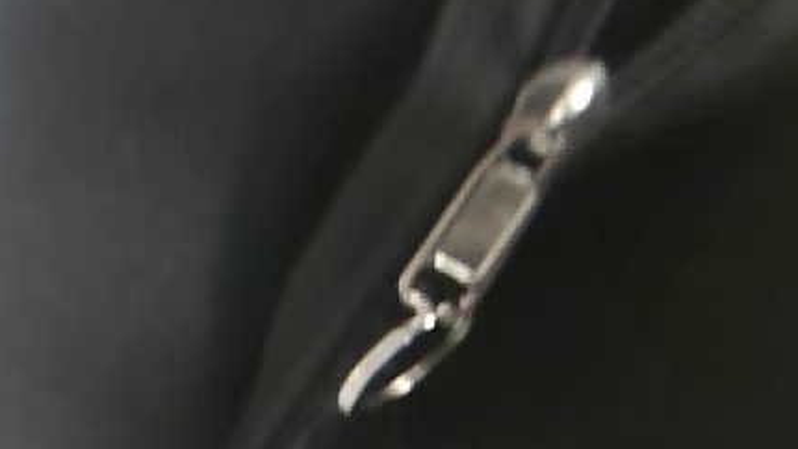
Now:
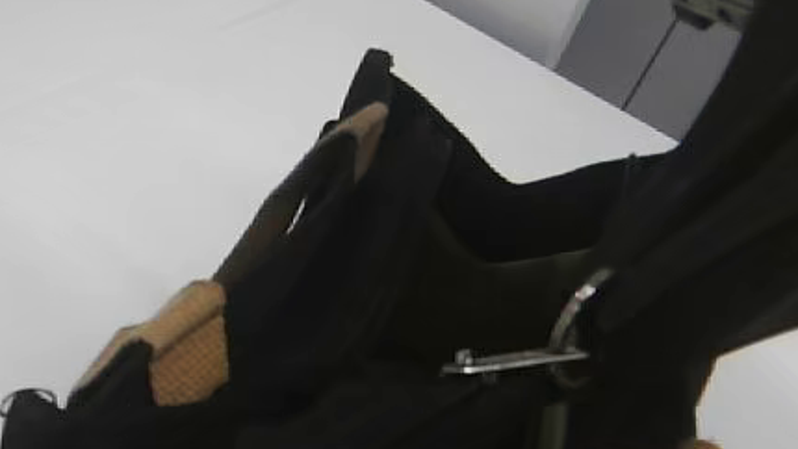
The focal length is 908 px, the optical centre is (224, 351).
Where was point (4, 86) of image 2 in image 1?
out of view
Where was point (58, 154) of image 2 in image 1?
out of view
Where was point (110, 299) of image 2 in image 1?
out of view
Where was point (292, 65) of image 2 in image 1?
out of view
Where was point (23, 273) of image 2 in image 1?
out of view
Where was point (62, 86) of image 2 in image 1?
out of view
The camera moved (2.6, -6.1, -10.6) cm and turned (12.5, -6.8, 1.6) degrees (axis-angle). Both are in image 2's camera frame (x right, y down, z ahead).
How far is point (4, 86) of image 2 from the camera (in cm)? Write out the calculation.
Same point in image 1: out of view, so can't triangulate
Estimated depth: about 53.9 cm
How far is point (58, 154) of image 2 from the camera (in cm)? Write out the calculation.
Same point in image 1: out of view, so can't triangulate
Estimated depth: about 50.7 cm
